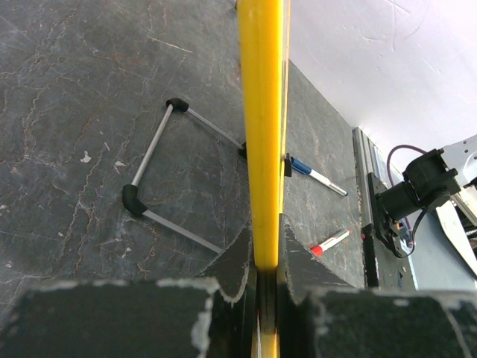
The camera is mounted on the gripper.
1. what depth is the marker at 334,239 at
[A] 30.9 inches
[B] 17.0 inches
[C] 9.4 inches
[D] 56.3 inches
B
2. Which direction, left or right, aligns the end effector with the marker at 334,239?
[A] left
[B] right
B
